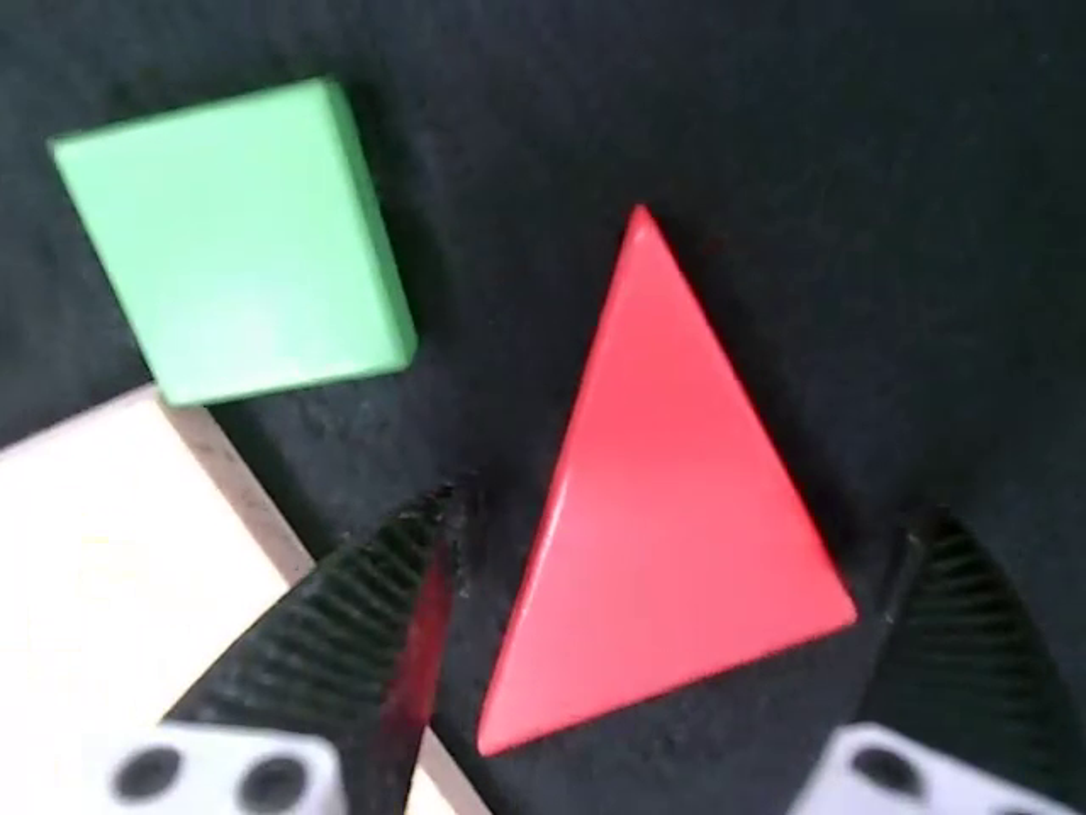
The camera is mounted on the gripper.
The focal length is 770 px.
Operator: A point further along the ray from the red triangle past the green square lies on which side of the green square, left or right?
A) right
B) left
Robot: B
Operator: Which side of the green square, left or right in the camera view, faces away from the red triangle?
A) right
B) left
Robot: B
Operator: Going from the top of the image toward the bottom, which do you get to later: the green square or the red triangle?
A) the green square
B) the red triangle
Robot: B
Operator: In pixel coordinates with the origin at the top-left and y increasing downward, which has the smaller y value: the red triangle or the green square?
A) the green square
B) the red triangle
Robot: A
